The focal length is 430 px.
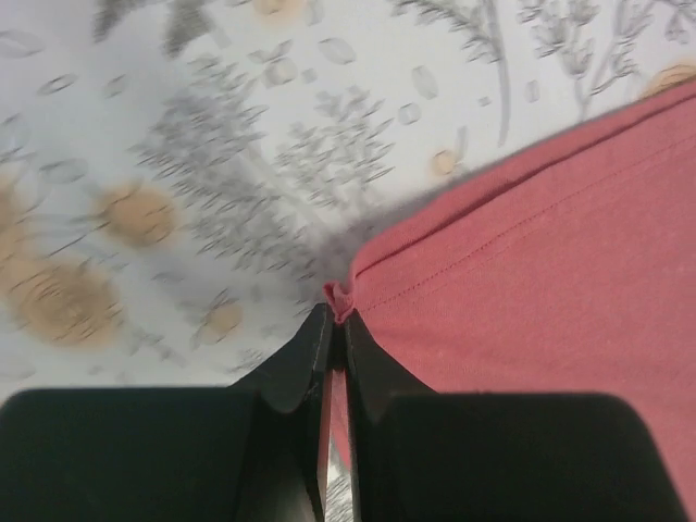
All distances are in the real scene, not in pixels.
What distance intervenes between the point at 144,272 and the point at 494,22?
0.476ft

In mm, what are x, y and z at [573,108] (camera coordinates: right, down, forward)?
(89, -60, 160)

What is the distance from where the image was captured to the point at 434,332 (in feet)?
0.563

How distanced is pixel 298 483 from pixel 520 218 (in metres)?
0.135

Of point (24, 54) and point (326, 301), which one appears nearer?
point (24, 54)

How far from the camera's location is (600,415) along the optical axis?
0.107ft

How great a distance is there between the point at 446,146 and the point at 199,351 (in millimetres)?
117

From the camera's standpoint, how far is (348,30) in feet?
0.436

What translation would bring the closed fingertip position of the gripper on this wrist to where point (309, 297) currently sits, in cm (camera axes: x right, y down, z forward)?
(-1.0, -0.6, 1.1)

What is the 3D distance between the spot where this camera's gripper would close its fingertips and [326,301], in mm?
13

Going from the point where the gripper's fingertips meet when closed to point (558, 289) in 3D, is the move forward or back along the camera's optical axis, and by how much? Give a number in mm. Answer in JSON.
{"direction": "forward", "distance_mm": 31}

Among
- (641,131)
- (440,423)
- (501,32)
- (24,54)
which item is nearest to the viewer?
(440,423)

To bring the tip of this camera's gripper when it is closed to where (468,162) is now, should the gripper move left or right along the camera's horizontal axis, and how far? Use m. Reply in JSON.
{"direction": "right", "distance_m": 0.049}

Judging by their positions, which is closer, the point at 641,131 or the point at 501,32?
the point at 501,32

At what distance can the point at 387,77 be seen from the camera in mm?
141

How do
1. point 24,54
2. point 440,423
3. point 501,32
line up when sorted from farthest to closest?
point 501,32 → point 24,54 → point 440,423

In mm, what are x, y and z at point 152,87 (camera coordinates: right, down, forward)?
(-55, -53, 125)

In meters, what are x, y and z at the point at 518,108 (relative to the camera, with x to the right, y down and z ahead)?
(0.065, -0.057, 0.155)

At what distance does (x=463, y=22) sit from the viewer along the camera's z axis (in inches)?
5.52

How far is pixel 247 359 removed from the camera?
162 millimetres

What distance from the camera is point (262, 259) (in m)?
0.151

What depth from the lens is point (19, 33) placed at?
114 mm

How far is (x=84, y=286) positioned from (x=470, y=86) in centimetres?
14.8

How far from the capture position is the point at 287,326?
0.531 feet

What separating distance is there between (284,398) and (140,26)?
0.112m

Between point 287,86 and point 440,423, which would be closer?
point 440,423

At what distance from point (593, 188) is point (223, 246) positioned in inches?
5.73
